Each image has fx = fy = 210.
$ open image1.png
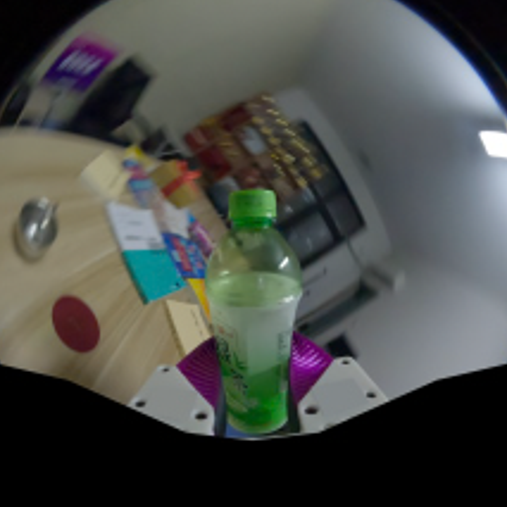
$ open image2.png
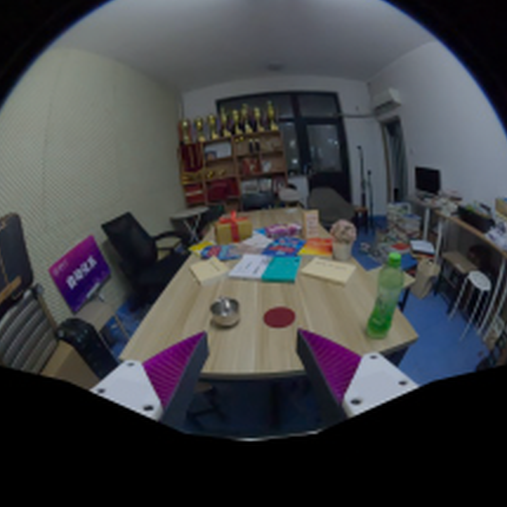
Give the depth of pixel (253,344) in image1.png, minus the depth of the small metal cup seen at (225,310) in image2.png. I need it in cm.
-45 centimeters

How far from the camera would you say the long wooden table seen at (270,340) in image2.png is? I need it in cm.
~47 centimeters

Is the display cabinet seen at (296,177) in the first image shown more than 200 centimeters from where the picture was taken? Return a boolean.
true

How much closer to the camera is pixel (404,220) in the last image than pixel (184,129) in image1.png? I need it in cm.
69 centimeters

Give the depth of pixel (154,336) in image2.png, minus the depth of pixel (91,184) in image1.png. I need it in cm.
15 centimeters

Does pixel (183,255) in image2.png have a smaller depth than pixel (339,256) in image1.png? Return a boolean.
true

